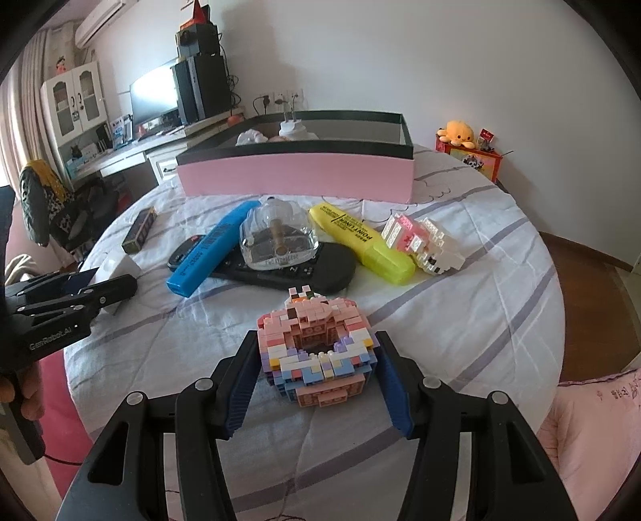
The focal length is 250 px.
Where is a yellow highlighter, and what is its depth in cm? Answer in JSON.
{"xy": [392, 265], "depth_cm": 14.6}
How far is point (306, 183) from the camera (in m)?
0.24
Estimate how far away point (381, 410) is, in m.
0.09
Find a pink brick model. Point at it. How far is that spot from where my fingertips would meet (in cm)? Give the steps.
Where the fingertips would meet: pixel (317, 342), depth ≈ 12.9 cm
Pink brick model: pixel (317, 344), depth ≈ 11.0 cm
Forward = object depth − fingertip depth = 11.0 − 12.9 = -1.9 cm
Right of the fingertips ≈ 0.0 cm
Down from the fingertips ≈ -0.5 cm
Straight-line distance = √(forward² + right² + down²) = √((-1.9)² + 0.0² + (-0.5)²) = 2.0 cm
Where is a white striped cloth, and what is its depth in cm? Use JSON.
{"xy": [486, 326], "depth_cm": 11.7}
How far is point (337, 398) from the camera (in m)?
0.09
